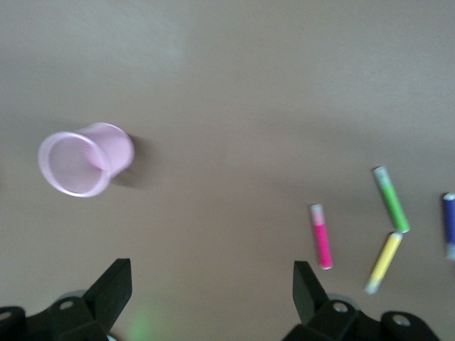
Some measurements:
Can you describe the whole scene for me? A pale pink or lilac cup is tipped over on the left side of a plain grayish-beige surface. On the right are four marker-like sticks in pink, green, yellow and blue, with the blue one cut off by the edge of the picture. Two black gripper fingers reach in from the bottom.
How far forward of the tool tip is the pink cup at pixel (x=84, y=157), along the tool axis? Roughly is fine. about 0.29 m
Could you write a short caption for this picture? A plastic cup lies on its side on a plain surface, with a few colorful markers scattered across from it.
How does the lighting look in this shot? The lighting is soft and rather dim, with a gentle shadow beside the cup and a faint green glow near the bottom.
